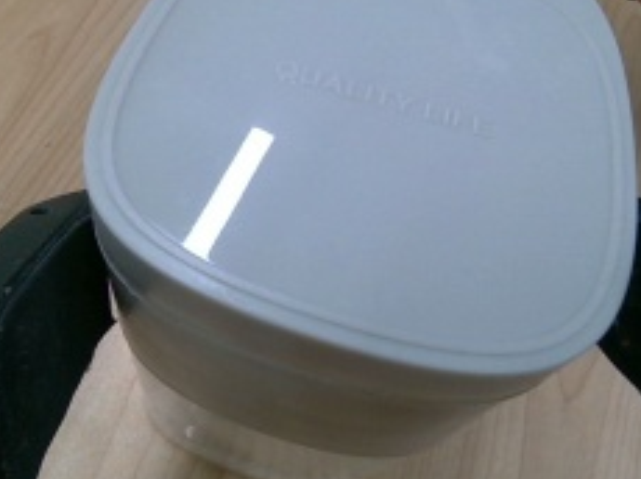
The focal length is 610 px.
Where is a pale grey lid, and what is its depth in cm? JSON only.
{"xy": [363, 115], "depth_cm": 7.7}
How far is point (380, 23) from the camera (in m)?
0.08
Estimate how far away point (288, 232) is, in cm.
6.9
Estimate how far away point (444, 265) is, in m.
0.07
